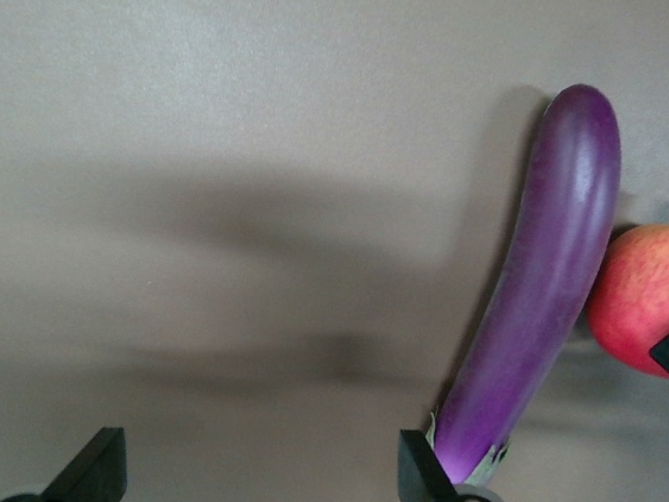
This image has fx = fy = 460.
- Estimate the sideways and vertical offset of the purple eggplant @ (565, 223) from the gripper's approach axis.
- 13.2 cm to the right, 7.7 cm up
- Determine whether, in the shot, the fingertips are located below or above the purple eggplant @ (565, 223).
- below
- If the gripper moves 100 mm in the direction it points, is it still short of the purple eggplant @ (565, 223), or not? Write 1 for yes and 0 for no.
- 0
